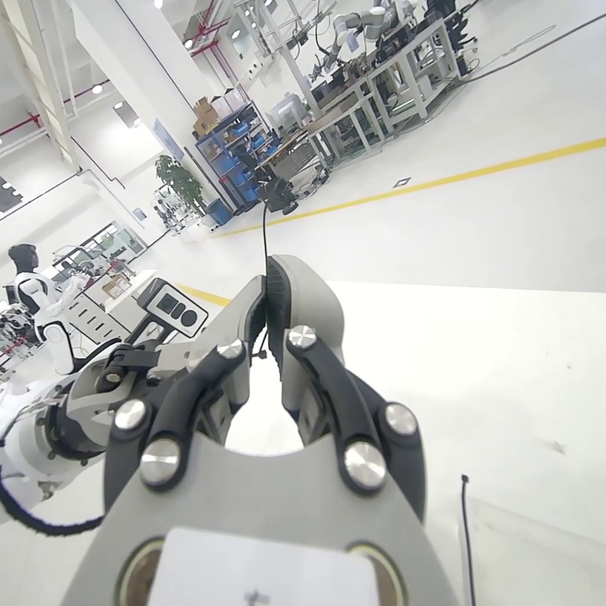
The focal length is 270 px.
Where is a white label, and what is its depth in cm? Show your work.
Location: (205, 570)
Edges: (157, 569), (372, 569)
Size in pixels = 372 - 157 = 215 px
True size ≈ 3.5 cm
Depth = focal length * true size / size in pixels = 270 * 3.5 / 215 = 4.4 cm
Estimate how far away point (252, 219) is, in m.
4.564
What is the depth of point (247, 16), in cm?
346.5
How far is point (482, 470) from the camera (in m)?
0.236
